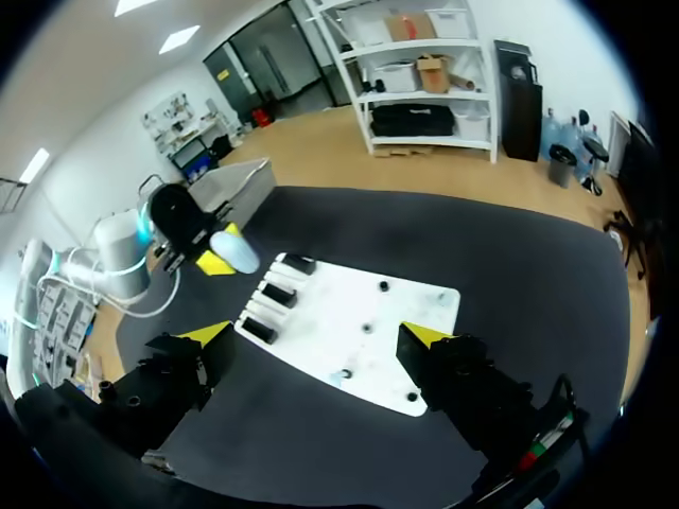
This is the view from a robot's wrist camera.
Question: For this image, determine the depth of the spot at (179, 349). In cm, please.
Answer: 6.3 cm

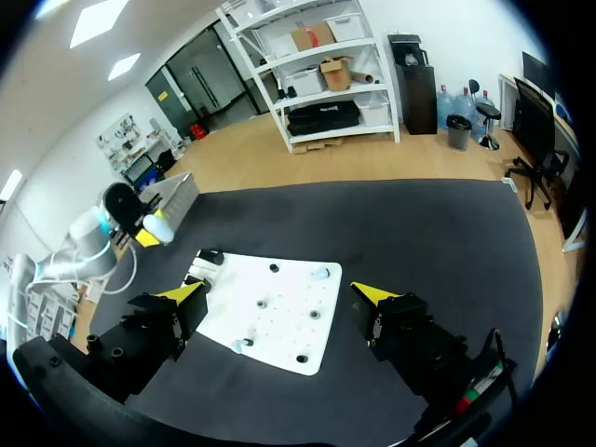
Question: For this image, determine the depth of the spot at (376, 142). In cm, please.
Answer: 164.5 cm

